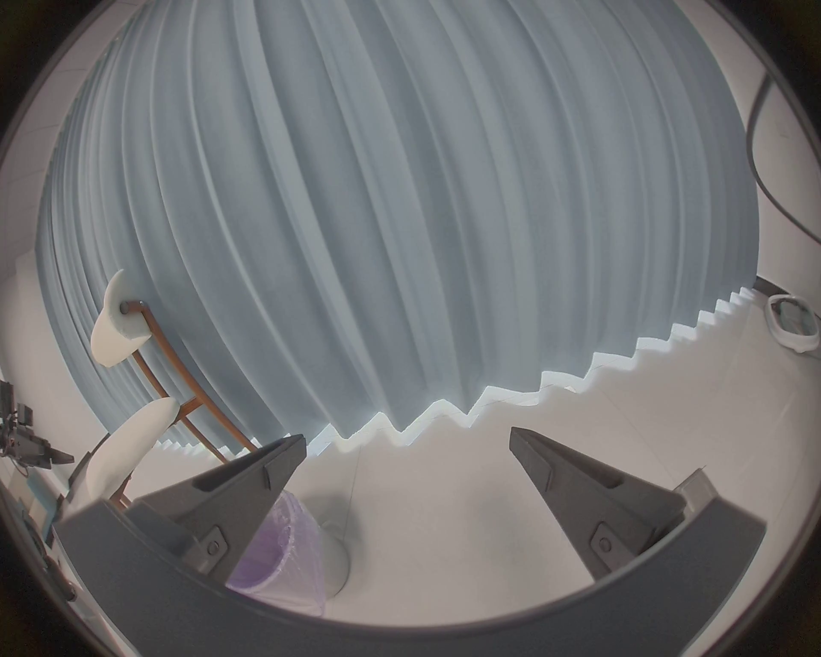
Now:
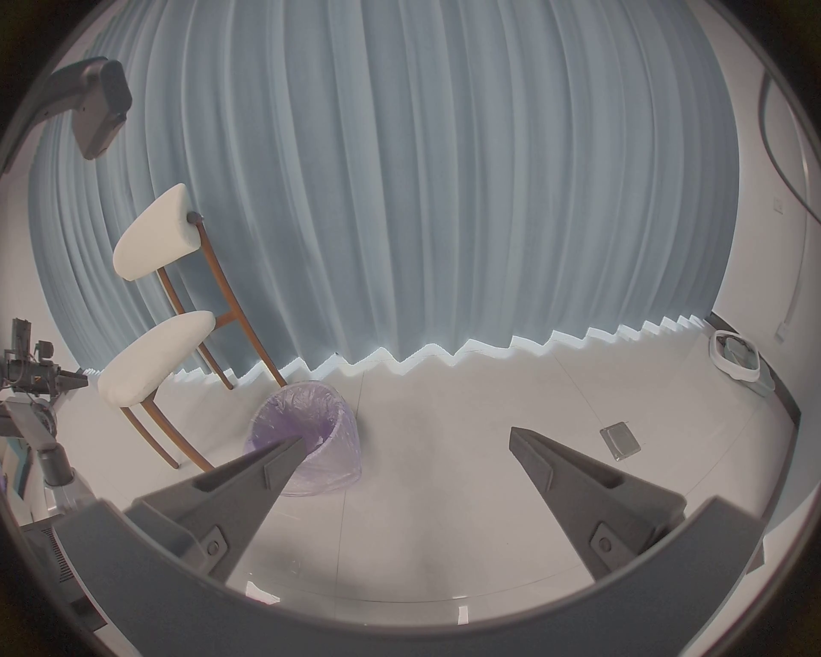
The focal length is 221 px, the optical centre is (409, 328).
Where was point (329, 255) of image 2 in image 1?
[286, 320]
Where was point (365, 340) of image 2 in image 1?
[356, 409]
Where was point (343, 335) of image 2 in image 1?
[325, 409]
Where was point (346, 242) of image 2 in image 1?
[303, 301]
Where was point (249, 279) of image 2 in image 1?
[219, 356]
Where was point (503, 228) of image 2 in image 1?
[498, 237]
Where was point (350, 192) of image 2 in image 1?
[291, 240]
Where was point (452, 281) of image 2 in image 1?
[443, 325]
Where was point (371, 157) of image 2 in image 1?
[295, 190]
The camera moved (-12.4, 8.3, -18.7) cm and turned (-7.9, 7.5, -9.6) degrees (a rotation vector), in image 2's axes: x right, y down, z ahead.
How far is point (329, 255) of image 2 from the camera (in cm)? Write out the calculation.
Match in image 1: (286, 320)
Lens distortion: too large to triangulate
Depth ≈ 67.2 cm
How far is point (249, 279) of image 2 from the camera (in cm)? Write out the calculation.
Match in image 1: (219, 356)
Lens distortion: too large to triangulate
Depth ≈ 70.4 cm
